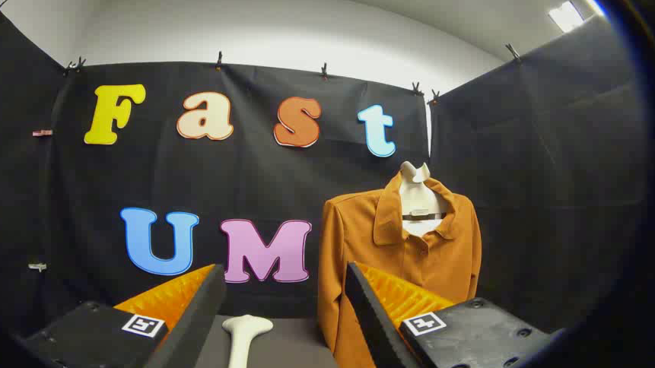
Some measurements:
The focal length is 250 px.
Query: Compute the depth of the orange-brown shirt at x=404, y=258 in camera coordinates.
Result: 18.7 inches
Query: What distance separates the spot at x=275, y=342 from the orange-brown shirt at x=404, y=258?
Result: 13.8 inches
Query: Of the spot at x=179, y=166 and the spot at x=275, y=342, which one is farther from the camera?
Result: the spot at x=179, y=166
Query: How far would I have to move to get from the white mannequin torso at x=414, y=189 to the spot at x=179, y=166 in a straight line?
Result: 31.1 inches
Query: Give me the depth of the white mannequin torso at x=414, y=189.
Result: 20.6 inches
